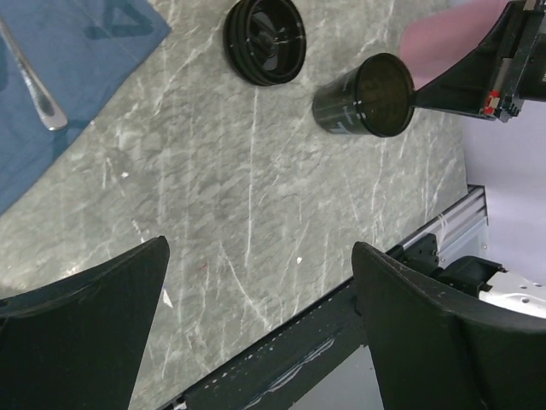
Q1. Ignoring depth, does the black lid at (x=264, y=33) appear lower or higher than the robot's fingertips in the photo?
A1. higher

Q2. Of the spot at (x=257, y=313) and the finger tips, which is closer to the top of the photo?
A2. the finger tips

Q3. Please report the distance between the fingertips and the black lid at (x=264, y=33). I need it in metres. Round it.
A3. 0.28

